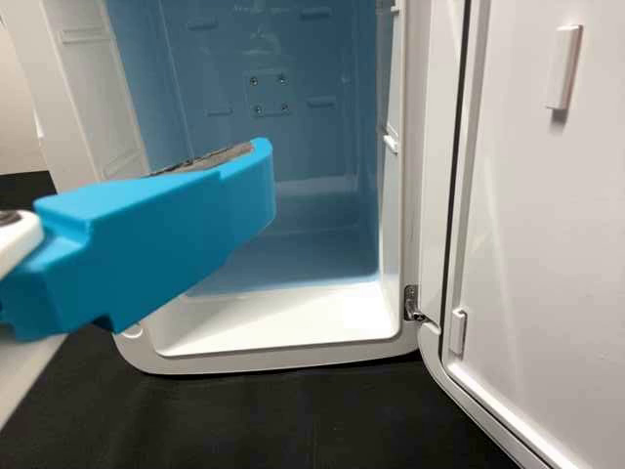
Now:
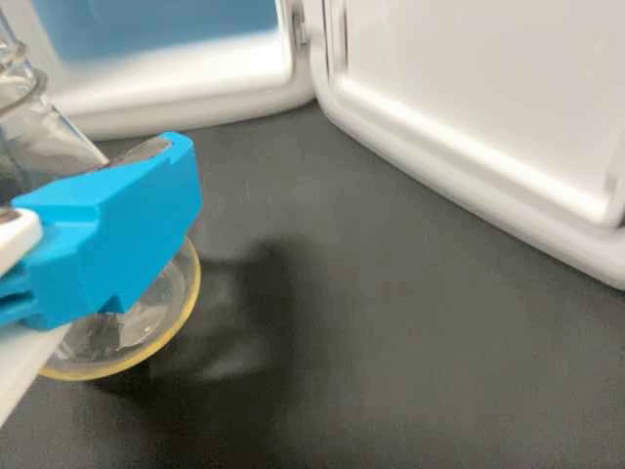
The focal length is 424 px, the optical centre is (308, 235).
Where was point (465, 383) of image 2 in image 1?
out of view
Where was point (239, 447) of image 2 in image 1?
out of view
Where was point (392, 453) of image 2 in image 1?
out of view
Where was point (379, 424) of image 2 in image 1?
out of view
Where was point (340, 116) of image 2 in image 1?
[450, 392]
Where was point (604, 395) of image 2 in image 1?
out of view
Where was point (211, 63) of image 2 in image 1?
[317, 303]
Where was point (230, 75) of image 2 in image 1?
[337, 324]
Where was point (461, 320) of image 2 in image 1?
out of view
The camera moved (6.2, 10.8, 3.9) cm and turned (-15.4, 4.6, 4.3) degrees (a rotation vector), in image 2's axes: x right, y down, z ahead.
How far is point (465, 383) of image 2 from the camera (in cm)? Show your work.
Match in image 1: out of view, so can't triangulate
Estimated depth ≈ 18.1 cm
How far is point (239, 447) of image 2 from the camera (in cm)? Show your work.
Match in image 1: out of view, so can't triangulate
Estimated depth ≈ 17.3 cm
